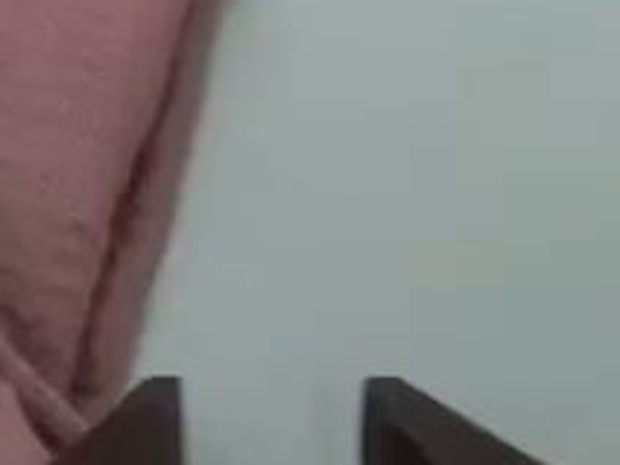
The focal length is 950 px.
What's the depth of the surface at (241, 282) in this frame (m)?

Around 0.177 meters.

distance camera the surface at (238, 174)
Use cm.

Around 18.3 centimeters.

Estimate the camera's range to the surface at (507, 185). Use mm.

Around 183 millimeters.

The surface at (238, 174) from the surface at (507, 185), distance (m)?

Around 0.050 meters.

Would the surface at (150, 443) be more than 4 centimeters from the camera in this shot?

Yes.

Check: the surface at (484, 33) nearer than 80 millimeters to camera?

No.

